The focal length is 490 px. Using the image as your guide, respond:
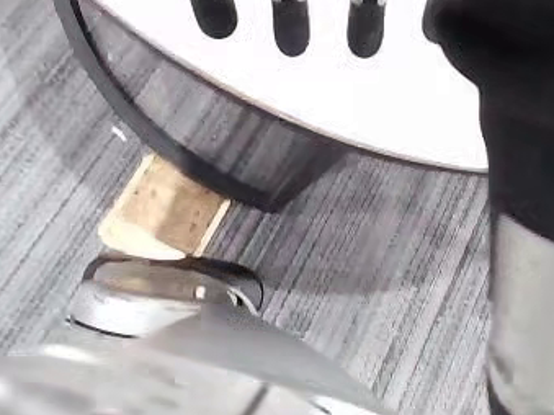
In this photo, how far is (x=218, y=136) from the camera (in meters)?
0.592

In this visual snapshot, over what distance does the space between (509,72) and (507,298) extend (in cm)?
4.4

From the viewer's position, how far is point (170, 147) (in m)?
0.583

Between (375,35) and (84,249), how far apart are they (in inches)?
18.23

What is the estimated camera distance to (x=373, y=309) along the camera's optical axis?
59.9cm

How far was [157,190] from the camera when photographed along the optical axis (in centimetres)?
57.5

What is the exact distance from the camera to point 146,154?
1.897 ft

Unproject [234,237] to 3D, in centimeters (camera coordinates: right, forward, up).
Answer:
(-4.6, 58.3, -3.3)

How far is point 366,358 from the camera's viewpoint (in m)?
0.588

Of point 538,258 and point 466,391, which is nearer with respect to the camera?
point 538,258

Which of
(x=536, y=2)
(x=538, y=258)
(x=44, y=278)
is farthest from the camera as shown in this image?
(x=44, y=278)

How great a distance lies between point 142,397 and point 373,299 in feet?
1.322

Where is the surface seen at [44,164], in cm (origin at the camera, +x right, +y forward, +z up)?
(-24.2, 56.3, 4.8)

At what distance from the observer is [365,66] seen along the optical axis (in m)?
0.230

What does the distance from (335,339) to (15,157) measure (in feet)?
1.309

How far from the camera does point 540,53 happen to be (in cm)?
5.5

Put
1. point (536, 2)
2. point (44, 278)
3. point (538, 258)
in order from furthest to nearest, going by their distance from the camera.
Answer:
point (44, 278)
point (538, 258)
point (536, 2)

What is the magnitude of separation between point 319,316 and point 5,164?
0.373m

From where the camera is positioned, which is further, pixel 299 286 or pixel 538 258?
pixel 299 286

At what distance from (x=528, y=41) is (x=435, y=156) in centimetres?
17.0

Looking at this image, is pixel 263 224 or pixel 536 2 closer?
pixel 536 2

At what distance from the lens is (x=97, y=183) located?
56.8 centimetres

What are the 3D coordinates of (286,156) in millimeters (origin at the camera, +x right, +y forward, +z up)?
(13, 603, 63)
